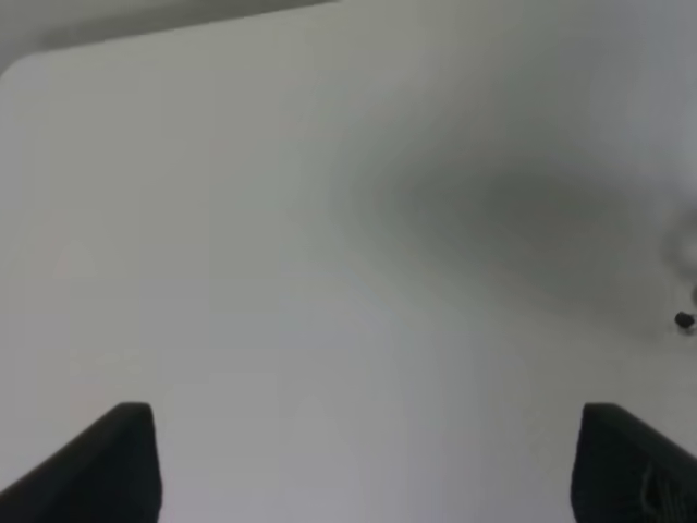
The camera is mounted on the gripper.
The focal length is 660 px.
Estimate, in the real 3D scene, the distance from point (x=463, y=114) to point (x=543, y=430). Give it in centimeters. 17.3 centimeters
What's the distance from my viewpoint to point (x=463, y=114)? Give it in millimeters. 371 millimeters
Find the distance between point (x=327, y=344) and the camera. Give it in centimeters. 35.8 centimeters
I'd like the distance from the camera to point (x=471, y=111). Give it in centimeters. 37.0 centimeters
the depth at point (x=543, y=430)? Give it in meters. 0.314 meters
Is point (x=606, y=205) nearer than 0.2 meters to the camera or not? No
